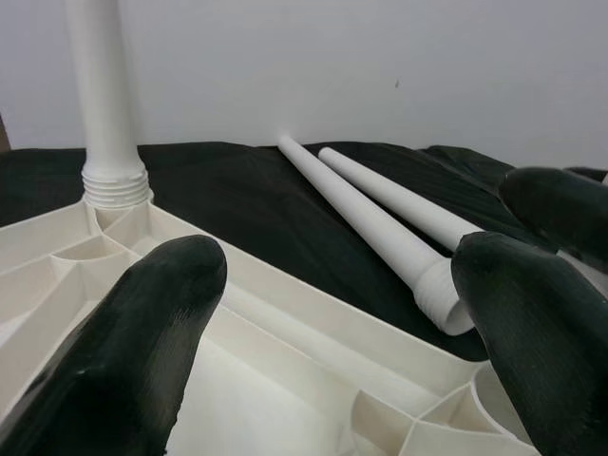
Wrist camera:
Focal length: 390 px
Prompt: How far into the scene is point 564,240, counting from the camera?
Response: 8.9 cm

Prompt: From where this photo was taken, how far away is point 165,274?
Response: 7.7 cm

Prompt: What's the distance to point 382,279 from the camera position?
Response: 36.9 cm

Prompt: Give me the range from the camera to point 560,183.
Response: 10.6 cm

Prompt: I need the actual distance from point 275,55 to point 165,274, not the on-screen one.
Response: 53.0 cm

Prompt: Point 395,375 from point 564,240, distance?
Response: 18.6 cm

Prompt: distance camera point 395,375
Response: 25.0 cm

